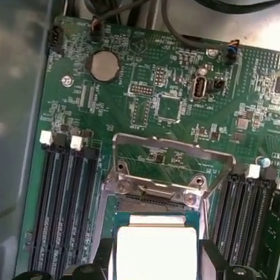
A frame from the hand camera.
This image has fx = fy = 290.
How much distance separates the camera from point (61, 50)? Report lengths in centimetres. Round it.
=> 21 cm.
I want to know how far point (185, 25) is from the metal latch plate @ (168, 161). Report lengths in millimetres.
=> 100 mm.
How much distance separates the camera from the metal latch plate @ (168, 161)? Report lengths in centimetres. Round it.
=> 21 cm.
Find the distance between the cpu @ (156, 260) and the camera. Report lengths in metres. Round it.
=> 0.14 m.
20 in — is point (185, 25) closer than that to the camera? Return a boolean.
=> True
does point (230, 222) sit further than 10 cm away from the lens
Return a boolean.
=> True
